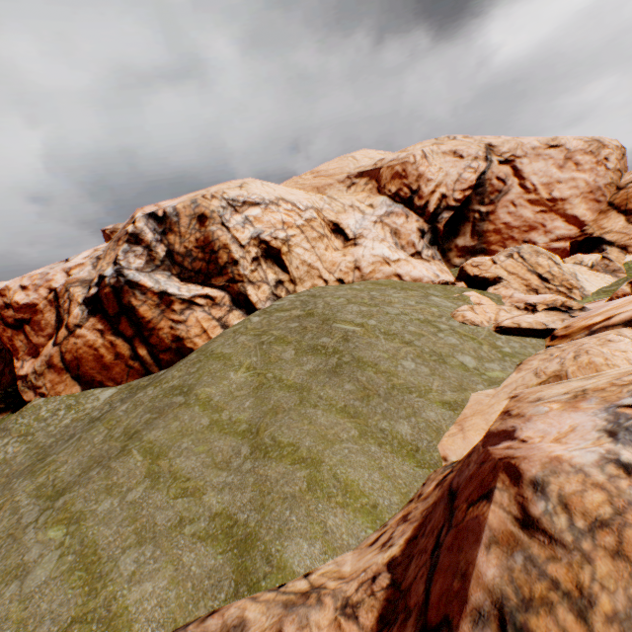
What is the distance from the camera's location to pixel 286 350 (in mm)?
19141

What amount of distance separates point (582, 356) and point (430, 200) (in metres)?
28.5

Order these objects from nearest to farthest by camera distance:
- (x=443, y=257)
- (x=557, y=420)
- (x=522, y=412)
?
(x=557, y=420) → (x=522, y=412) → (x=443, y=257)

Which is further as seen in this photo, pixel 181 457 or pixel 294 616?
pixel 181 457

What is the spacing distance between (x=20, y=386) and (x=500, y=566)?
1441 inches

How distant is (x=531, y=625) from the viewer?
9.07 feet

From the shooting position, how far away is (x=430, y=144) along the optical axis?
138 feet

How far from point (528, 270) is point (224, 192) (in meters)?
26.9

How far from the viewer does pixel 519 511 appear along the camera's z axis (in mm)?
3484

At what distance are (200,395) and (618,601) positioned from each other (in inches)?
647

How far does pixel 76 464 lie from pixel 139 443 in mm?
3680

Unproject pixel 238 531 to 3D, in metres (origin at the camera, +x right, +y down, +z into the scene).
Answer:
(-2.27, 6.33, 9.27)

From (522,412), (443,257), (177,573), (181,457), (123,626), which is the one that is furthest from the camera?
(443,257)

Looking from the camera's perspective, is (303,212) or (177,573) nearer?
(177,573)

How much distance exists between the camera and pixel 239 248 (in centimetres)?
2627

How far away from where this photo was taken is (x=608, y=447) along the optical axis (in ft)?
11.2

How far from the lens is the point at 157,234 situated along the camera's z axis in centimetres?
2748

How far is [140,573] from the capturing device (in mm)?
8805

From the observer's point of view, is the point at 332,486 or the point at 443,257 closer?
the point at 332,486

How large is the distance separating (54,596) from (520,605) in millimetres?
11999

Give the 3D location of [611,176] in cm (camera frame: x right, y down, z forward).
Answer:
(3287, -1553, 3512)

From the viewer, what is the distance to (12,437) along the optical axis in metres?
22.7

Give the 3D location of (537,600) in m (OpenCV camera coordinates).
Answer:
(2.00, 2.57, 2.85)
